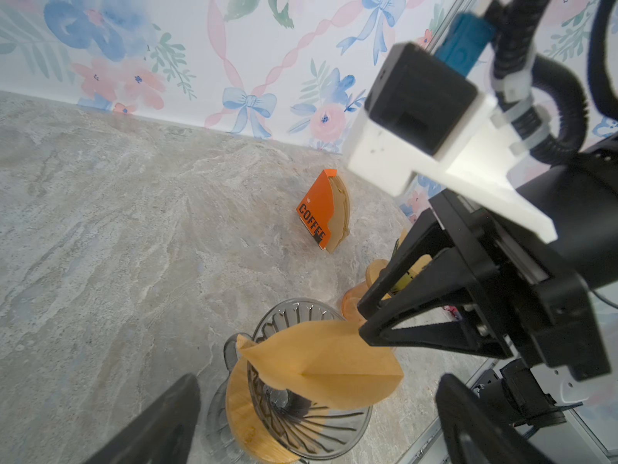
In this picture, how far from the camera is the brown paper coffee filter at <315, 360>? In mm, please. Roughly 176 mm.
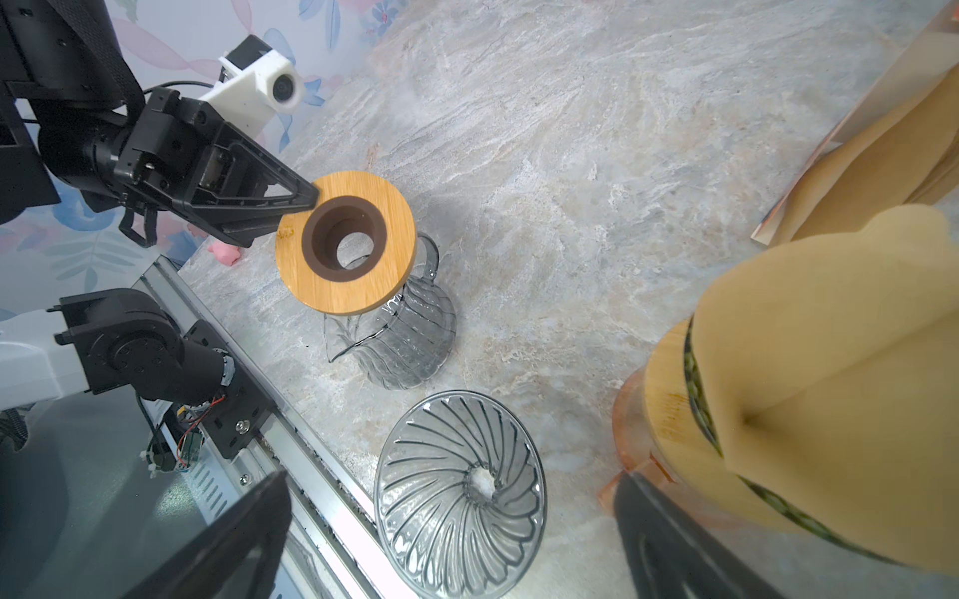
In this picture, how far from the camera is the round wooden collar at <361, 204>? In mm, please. Roughly 242 mm.
